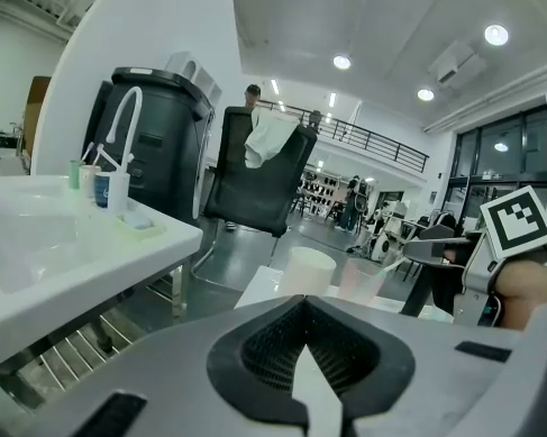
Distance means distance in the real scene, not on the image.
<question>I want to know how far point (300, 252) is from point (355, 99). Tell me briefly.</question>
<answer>approx 21.6 feet</answer>
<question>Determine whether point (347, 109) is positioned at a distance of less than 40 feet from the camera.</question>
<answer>Yes.</answer>
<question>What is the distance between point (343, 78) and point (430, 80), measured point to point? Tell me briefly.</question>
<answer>roughly 8.8 feet</answer>
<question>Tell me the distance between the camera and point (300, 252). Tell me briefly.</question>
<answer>1.0 feet or so.</answer>
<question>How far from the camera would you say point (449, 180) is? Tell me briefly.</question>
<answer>Close to 11.3 feet.</answer>
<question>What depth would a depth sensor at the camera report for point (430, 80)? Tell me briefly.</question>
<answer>About 8.8 feet from the camera.</answer>
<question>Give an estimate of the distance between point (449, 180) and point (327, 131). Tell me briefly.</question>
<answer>Estimated: 14.3 feet.</answer>
